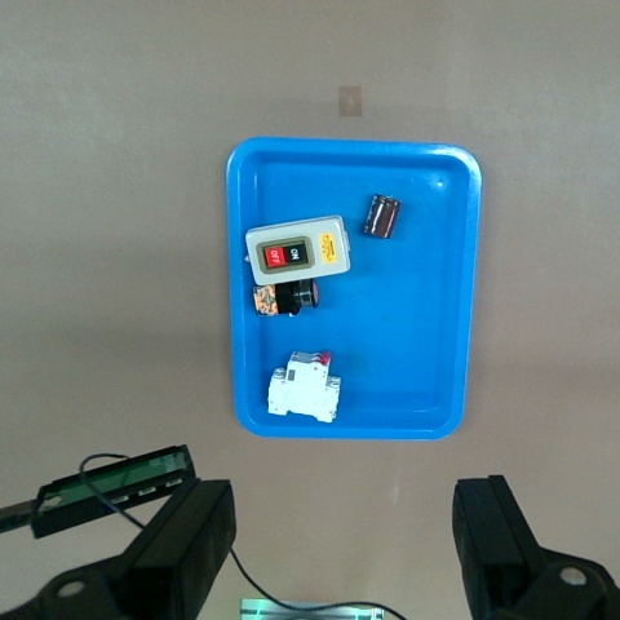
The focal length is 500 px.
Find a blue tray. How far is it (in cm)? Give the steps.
Location: (393, 317)
Opposite edges: (347, 437), (354, 141)
Size in pixels = √((354 − 347)² + (437 − 141)²) = 296 px
Actual size ≈ 33.1 cm
Depth = focal length × actual size ÷ size in pixels = 500 × 33.1 ÷ 296 = 55.9 cm
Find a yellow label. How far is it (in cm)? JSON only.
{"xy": [327, 239], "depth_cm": 50.8}
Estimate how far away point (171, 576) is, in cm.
11.4
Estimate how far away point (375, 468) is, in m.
0.631
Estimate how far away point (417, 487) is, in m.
0.640
